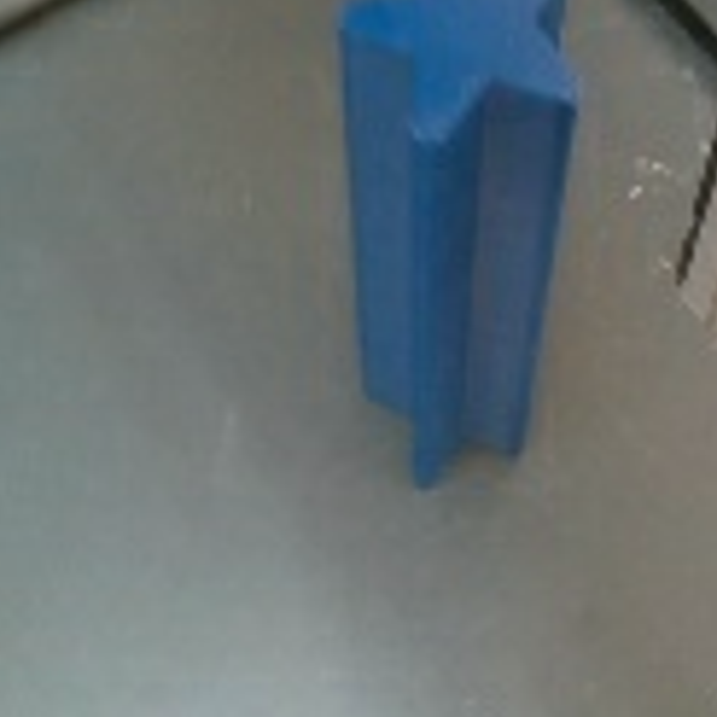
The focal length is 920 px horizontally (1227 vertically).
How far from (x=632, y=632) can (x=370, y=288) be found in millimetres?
86

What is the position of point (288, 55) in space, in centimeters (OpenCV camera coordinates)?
(-2.2, -7.3, 28.9)

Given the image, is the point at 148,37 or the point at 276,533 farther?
the point at 148,37

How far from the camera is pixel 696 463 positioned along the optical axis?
0.746 ft

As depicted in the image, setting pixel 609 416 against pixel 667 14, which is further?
pixel 667 14

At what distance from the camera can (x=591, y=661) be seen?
0.692 ft

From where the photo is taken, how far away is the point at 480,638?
21.5 cm

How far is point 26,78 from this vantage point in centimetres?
29.0

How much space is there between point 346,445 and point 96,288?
0.259 feet

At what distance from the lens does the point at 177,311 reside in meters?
0.254

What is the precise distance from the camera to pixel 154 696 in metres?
0.214

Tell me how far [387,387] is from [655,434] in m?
0.069

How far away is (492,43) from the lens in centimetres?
15.1

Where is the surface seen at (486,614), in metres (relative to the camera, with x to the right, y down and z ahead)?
(0.030, 0.044, 0.217)

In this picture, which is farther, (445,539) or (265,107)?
(265,107)

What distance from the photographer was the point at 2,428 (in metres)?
0.243

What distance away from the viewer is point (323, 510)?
0.752 ft

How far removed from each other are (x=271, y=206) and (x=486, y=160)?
116 mm

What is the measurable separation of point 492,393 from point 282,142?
99 mm

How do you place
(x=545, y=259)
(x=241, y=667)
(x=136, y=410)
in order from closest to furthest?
(x=545, y=259) < (x=241, y=667) < (x=136, y=410)

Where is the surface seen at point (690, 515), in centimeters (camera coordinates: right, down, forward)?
(8.2, 2.9, 22.2)

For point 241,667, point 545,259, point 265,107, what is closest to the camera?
point 545,259

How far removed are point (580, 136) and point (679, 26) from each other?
0.170 feet
